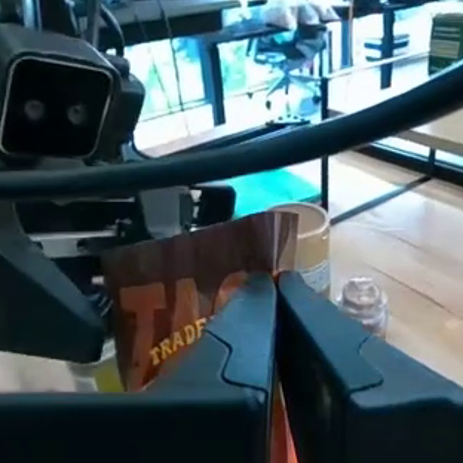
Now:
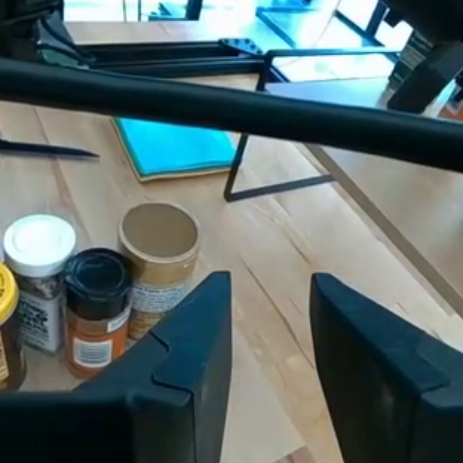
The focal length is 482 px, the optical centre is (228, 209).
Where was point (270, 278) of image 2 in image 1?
[395, 269]
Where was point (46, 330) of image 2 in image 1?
hidden
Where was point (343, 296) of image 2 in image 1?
on the gripper
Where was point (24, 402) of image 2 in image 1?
on the gripper
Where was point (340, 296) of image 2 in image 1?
on the gripper
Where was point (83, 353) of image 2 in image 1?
hidden
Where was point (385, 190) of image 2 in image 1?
out of view
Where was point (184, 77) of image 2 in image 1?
hidden
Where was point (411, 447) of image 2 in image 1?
on the gripper
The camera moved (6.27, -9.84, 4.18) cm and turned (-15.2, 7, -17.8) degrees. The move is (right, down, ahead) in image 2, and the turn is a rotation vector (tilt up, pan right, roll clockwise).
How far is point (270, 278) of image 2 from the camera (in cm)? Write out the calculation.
Same point in image 1: (395, 269)
Lens distortion: small
With the camera's turn undone = (395, 269) rotated by (15.2, -7, 17.8) degrees = (325, 180)
Disparity in y = 180 − 278 = -98 px
Pixels from centre = 180 − 209 = -29 px
Depth = (focal length × move down − pixels from centre × move ahead) ÷ disparity = (482 × (-9.84) − (-29) × 4.18) ÷ (-98) = (-4742.88 − (-121.22)) ÷ (-98) = -4621.66 ÷ (-98) = 47.2 cm
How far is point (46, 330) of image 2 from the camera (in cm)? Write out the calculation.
Same point in image 1: hidden, so can't triangulate
Depth ≈ 34.0 cm
